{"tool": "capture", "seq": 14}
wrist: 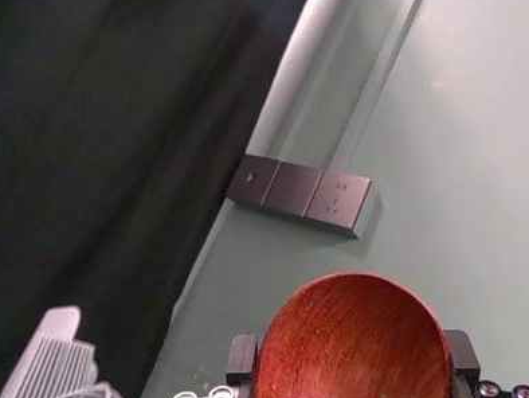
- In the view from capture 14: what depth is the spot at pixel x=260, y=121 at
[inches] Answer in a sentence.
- The spot at pixel x=260, y=121 sits about 40.4 inches away.
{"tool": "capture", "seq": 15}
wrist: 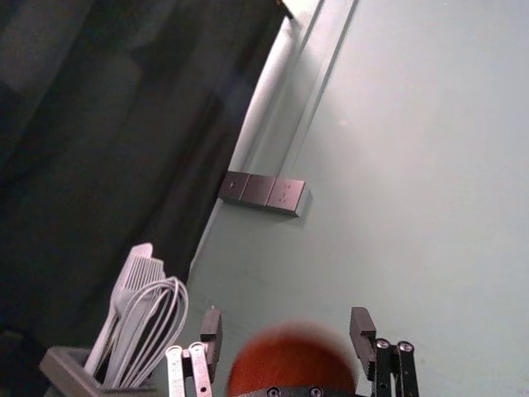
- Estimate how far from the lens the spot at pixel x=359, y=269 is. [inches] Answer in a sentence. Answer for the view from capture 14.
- That's 31.3 inches.
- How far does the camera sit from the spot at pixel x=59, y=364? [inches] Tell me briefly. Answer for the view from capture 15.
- About 9.0 inches from the camera.
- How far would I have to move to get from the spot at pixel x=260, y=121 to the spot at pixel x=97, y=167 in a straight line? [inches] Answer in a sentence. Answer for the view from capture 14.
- It comes to 12.8 inches.
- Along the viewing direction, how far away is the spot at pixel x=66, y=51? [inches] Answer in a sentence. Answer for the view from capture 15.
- It's about 27.5 inches away.
